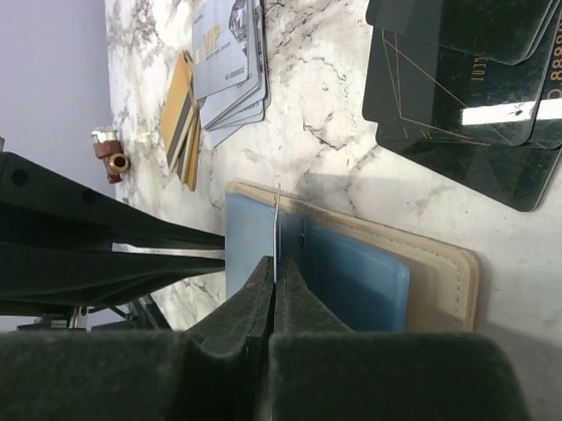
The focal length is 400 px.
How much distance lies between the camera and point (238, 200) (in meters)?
0.194

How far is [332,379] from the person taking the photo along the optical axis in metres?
0.031

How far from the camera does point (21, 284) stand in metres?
0.168

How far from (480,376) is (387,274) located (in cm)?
8.2

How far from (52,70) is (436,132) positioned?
75.1 centimetres

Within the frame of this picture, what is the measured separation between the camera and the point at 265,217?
0.556 feet

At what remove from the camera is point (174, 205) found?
356mm

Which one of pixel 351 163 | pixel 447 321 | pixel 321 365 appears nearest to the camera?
pixel 321 365

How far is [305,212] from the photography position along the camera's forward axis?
0.159 metres

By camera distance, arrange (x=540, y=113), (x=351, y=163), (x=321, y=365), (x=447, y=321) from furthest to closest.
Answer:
(x=351, y=163) → (x=447, y=321) → (x=540, y=113) → (x=321, y=365)

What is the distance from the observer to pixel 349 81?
0.445 feet

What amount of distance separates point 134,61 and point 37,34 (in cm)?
32.0

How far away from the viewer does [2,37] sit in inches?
25.28

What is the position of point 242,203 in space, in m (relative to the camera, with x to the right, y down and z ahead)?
(-0.018, -0.003, 0.190)

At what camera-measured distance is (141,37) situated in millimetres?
432

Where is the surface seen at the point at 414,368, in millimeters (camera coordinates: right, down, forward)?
(11, 13, 31)

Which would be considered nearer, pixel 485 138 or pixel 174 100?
pixel 485 138

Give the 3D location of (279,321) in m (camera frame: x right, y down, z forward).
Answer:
(0.000, 0.024, 0.086)

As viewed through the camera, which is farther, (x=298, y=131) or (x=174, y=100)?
(x=174, y=100)

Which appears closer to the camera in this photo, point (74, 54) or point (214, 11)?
point (214, 11)

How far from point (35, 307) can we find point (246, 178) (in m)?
0.129

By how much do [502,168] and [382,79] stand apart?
0.045 m

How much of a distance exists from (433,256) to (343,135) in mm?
57
